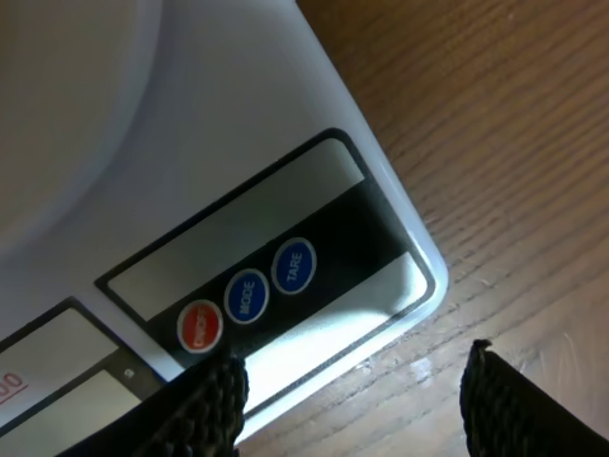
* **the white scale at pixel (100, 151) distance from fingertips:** 7.1 centimeters
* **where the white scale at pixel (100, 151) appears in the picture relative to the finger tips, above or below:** above
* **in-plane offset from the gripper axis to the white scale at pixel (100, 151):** 5.0 centimeters to the left, 5.0 centimeters up
